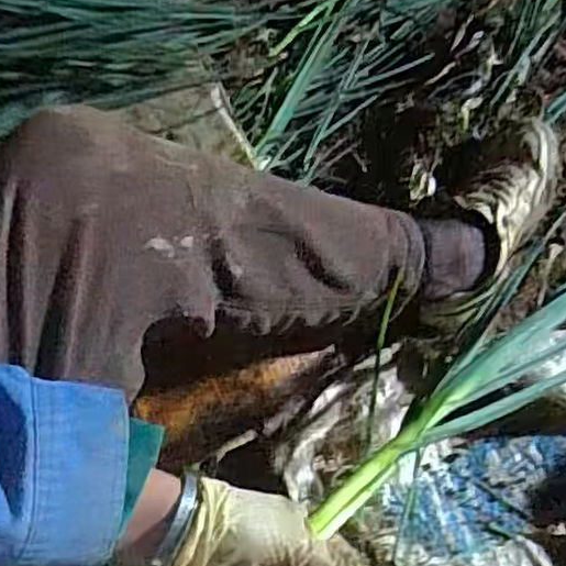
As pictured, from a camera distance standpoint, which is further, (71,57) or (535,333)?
(71,57)

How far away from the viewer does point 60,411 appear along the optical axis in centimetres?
38.3

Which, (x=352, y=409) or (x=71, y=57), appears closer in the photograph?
(x=352, y=409)

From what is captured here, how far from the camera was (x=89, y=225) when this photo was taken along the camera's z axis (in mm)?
444

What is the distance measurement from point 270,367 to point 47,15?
452 mm

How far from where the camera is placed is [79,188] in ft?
1.444

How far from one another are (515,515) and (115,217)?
48.2 cm

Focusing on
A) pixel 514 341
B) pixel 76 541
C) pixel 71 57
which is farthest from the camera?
pixel 71 57

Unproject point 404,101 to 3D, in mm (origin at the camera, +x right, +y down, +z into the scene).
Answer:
(143, -209, 884)

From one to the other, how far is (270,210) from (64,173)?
16.0 cm

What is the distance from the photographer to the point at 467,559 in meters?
0.645

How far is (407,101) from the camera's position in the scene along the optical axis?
883mm

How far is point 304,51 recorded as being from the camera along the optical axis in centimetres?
90.3

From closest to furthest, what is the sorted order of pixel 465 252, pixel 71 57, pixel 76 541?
pixel 76 541
pixel 465 252
pixel 71 57

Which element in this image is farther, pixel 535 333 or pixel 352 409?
pixel 352 409

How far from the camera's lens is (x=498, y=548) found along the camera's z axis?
2.170ft

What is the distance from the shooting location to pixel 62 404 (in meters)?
0.388

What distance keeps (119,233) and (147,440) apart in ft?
0.430

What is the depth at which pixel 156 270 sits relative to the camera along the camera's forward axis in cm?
47.7

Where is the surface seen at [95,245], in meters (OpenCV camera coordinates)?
(-0.114, -0.021, 0.449)

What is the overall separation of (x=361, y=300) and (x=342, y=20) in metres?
0.430

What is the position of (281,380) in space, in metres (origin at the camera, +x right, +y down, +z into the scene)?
(-0.001, 0.096, 0.707)

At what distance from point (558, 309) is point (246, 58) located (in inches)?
19.51
